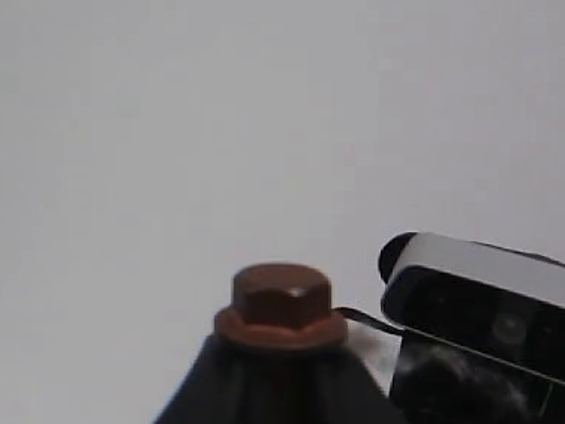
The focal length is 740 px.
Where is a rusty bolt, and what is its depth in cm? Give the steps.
Position in the image: (281, 310)
Edge pixels: (228, 307), (330, 307)
Size in the image = 330 - 228 = 102 px
True size ~ 1.5 cm
Distance from the camera = focal length * true size / size in the image = 740 * 1.5 / 102 = 10.9 cm
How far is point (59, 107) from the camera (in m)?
0.650
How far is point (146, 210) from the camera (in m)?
0.663
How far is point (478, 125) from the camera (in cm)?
58.3
